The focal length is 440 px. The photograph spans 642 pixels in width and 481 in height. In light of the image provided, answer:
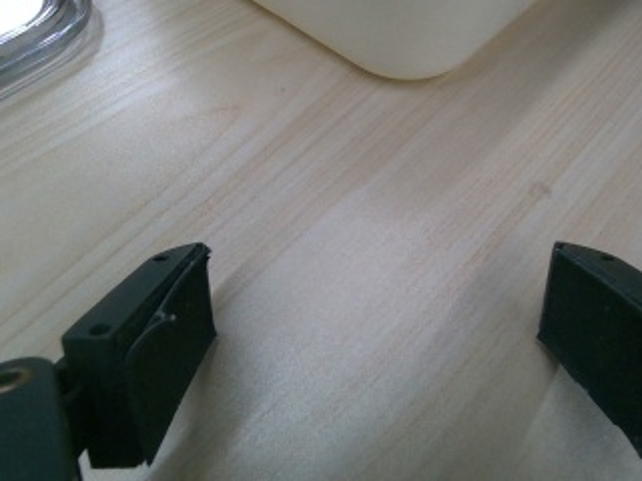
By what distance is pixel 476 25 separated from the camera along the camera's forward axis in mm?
131

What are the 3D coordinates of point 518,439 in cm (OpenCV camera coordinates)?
(4.2, 4.2, 9.0)

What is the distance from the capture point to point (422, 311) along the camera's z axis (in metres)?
0.104

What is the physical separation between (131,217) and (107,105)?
0.045 m

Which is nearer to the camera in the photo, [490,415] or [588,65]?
[490,415]

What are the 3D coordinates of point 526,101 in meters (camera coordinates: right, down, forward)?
(0.066, -0.045, 0.137)

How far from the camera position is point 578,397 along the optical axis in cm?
9.4

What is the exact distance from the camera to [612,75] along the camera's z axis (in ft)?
0.469

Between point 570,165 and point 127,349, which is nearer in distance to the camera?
point 127,349

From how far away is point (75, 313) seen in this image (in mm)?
105

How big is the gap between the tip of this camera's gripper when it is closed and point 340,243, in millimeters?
11

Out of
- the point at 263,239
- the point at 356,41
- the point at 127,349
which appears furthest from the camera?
the point at 356,41

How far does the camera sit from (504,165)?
0.125 m

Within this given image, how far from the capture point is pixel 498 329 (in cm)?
10.1

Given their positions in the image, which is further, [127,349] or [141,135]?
[141,135]

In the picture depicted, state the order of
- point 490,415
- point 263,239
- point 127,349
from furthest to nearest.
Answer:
point 263,239
point 490,415
point 127,349

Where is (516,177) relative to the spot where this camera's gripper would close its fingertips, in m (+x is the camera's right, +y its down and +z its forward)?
(0.042, -0.025, 0.010)

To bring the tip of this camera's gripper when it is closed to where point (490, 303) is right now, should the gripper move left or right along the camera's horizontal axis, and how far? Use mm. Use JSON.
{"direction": "right", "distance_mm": 27}

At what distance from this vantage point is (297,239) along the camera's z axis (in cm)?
11.4

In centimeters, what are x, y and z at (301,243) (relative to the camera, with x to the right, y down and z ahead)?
(-0.5, 0.1, 11.3)

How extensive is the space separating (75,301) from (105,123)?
58 millimetres

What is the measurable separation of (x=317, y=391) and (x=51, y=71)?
0.445ft

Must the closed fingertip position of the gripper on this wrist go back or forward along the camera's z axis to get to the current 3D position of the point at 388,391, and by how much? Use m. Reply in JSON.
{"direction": "back", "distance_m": 0.017}

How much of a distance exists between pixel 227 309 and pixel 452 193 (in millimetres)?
68

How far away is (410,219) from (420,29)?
0.176ft

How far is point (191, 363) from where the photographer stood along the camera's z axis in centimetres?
8.4

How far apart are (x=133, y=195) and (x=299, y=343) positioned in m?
0.063
